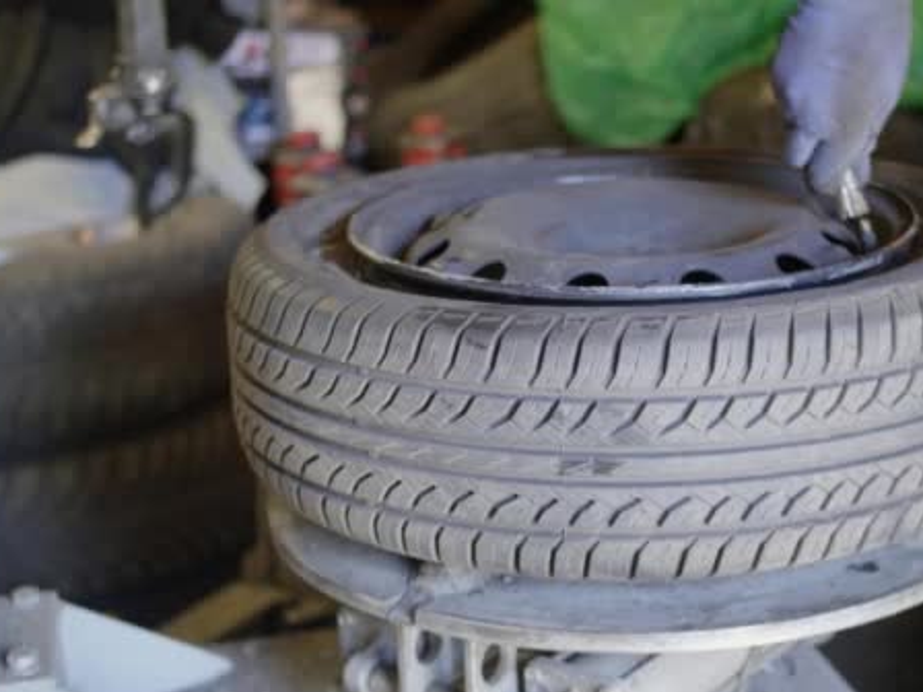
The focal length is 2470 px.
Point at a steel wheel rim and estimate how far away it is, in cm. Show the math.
Pixel: (460, 198)
Edge pixels: (340, 235), (917, 227)
Size in pixels = √((917 − 340)² + (235 − 227)²) = 577 px
Real size ≈ 45.5 cm
Depth = focal length × real size / size in pixels = 2470 × 45.5 / 577 = 194.8 cm
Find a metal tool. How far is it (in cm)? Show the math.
Pixel: (853, 211)
Edge pixels: (806, 169), (874, 248)
Size in pixels = √((874 − 806)² + (248 − 169)²) = 104 px
Real size ≈ 8.0 cm
Depth = focal length × real size / size in pixels = 2470 × 8.0 / 104 = 190.0 cm
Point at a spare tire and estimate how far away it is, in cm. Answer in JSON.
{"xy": [631, 382], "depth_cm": 159.0}
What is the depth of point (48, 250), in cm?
253.7
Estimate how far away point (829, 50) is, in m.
1.87
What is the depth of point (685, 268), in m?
1.76
